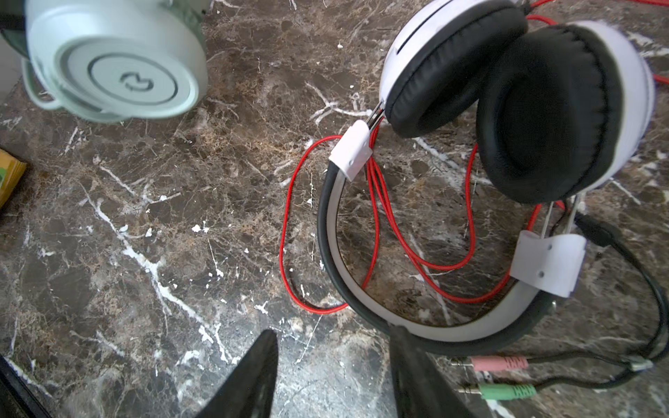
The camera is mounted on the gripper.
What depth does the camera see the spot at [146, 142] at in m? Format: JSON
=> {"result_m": 0.305}
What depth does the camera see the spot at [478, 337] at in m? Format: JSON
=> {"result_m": 0.151}
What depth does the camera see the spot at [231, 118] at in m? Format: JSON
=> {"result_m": 0.283}
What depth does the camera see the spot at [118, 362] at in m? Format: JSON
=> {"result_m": 0.235}
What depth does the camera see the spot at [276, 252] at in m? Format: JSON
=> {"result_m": 0.227}
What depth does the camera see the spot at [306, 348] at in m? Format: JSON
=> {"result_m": 0.199}
